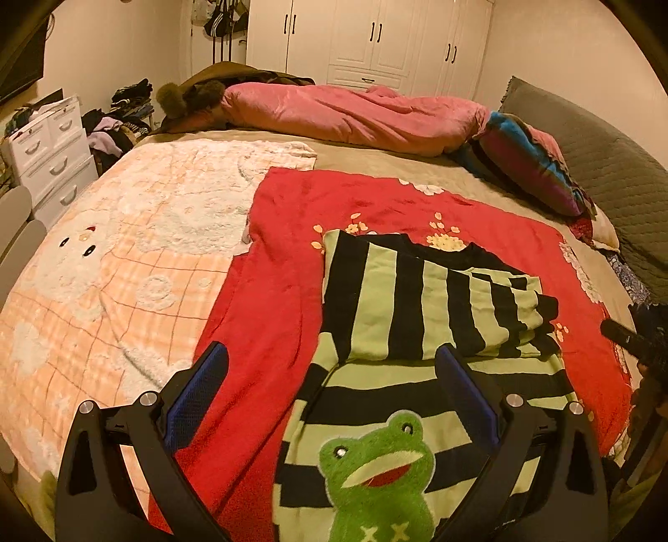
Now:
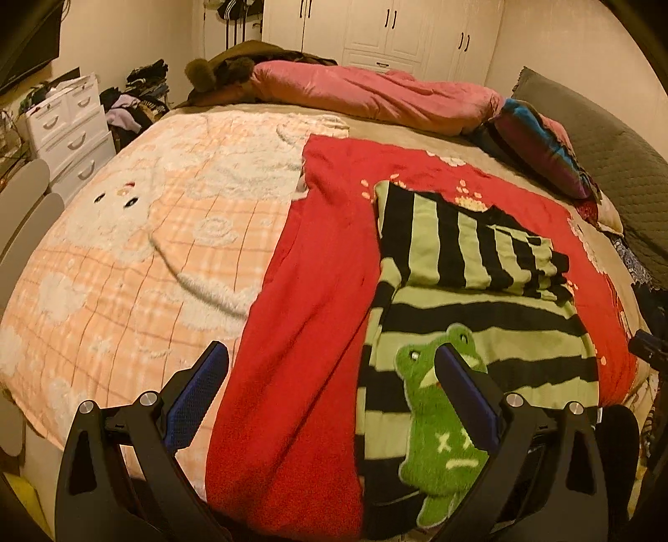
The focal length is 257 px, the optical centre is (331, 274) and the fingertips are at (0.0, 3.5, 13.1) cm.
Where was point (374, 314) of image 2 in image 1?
[297, 406]
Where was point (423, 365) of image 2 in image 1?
[348, 465]
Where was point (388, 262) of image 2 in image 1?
[325, 338]
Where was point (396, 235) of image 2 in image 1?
[340, 301]
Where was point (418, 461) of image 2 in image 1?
out of view
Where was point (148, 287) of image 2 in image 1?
[97, 350]
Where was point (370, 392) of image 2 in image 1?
[286, 488]
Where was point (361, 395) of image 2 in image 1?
[277, 490]
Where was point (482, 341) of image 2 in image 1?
[433, 428]
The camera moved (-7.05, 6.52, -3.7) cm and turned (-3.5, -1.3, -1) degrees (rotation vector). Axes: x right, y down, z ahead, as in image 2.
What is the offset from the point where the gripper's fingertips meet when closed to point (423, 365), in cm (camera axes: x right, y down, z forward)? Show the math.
Match in image 1: (348, 465)
Lens distortion: too large to triangulate
Estimated depth ≈ 21.9 cm
Right of the camera ≈ 8.6 cm
Down from the camera ≈ 8.5 cm
From the fingertips = (right, down, depth) - fingertips = (8.6, 8.5, 21.9) - (0.0, 3.5, 13.1) = (8.6, 5.0, 8.8) cm
If I closed now, would that point be between the fingertips? no
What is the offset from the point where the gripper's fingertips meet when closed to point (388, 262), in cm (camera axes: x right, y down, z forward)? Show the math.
Match in image 1: (325, 338)
Lens distortion: small
With the camera's turn undone = (325, 338) rotated by (3.5, 1.3, 1) degrees = (330, 321)
Shift in y = 321 - 262 = 59 px
Pixels from centre = 321 - 274 = 47 px
Depth = (focal length · move down - pixels from centre · move ahead) / shift = (257 · 6.52 - 47 · (-3.7)) / 59 = (1675.64 - (-173.9)) / 59 = 1849.54 / 59 = 31.3 cm
Right of the camera ≈ 7.1 cm
Down from the camera ≈ -1.6 cm
From the fingertips = (right, down, depth) - fingertips = (7.1, -1.6, 31.3) - (0.0, 3.5, 13.1) = (7.1, -5.1, 18.2) cm
If I closed now, would that point be between the fingertips? no
